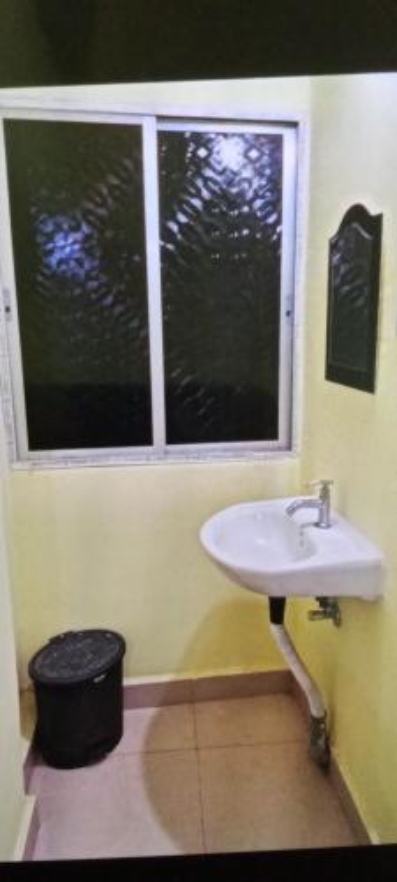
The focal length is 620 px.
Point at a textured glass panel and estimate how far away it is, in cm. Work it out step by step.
Location: (219, 283)
Edge pixels: (219, 134), (223, 438)
Size in the image = √((223 - 219)² + (438 - 134)²) = 304 px
Actual size ≈ 80.7 cm
Depth = focal length · actual size / size in the image = 620 · 80.7 / 304 = 164.6 cm
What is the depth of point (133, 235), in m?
1.589
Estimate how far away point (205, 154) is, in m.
1.585
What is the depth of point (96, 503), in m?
1.674
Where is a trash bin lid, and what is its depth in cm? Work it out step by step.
Location: (76, 657)
Edge pixels: (29, 671), (124, 641)
Size in the image = √((124 - 29)² + (671 - 641)²) = 100 px
Actual size ≈ 25.5 cm
Depth = focal length · actual size / size in the image = 620 · 25.5 / 100 = 158.1 cm
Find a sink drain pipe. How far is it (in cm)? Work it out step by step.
Location: (304, 681)
Edge pixels: (272, 598), (329, 764)
Size in the image = √((329 - 272)² + (764 - 598)²) = 176 px
Actual size ≈ 42.7 cm
Depth = focal length · actual size / size in the image = 620 · 42.7 / 176 = 150.4 cm
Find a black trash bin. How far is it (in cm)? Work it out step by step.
Location: (78, 697)
Edge pixels: (69, 768), (85, 630)
Size in the image = √((85 - 69)² + (768 - 630)²) = 139 px
Actual size ≈ 34.5 cm
Depth = focal length · actual size / size in the image = 620 · 34.5 / 139 = 153.9 cm
